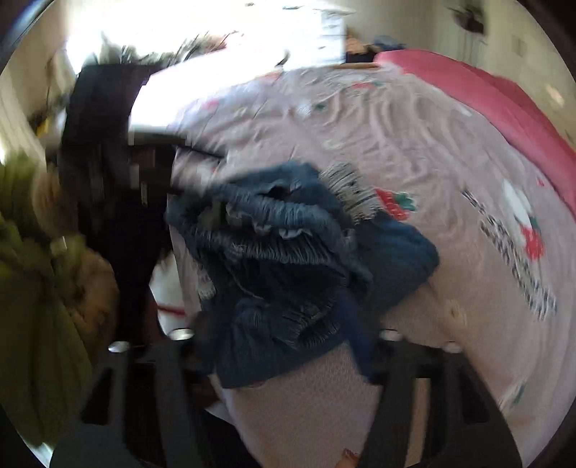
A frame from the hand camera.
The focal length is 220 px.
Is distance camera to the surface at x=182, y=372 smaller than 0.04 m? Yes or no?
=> No.
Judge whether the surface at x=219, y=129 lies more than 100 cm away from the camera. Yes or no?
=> No.
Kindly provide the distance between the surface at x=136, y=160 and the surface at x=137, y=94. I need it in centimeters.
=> 8.7 cm.
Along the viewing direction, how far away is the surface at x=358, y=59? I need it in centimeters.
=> 127.3 cm.
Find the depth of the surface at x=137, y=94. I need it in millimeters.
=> 139 mm.
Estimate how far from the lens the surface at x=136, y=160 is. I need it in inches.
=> 4.9 in.
